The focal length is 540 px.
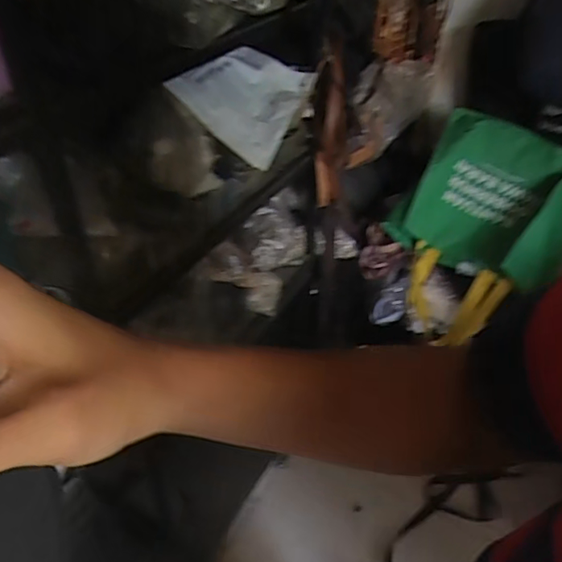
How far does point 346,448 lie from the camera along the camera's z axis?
0.296 metres

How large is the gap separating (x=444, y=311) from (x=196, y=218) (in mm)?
849

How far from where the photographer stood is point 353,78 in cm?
107.5

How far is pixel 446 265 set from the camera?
1.320m

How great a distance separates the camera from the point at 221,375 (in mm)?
227

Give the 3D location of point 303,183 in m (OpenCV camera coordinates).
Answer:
(0.044, -0.185, 1.021)

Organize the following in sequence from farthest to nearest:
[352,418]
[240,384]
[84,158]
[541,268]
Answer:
[541,268]
[84,158]
[352,418]
[240,384]

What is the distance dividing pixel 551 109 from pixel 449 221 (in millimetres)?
383

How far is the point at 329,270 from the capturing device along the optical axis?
4.388 feet

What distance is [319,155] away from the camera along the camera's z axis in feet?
3.330

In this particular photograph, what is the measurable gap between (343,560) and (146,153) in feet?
3.534

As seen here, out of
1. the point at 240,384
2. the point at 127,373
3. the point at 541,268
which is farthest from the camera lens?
the point at 541,268

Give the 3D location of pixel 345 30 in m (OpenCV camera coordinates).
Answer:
(0.106, -0.409, 0.878)

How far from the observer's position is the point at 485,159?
1.316 metres

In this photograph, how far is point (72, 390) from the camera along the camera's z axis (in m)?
0.161

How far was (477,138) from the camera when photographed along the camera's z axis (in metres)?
1.318

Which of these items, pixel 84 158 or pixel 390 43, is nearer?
pixel 84 158

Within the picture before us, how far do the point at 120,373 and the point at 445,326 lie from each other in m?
1.280

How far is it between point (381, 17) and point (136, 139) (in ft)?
2.098

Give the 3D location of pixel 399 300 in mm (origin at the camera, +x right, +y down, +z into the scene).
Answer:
(302, 50, 1371)

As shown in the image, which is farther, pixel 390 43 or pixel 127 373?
pixel 390 43

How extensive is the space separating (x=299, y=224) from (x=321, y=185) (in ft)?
0.441

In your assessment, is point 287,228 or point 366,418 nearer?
point 366,418
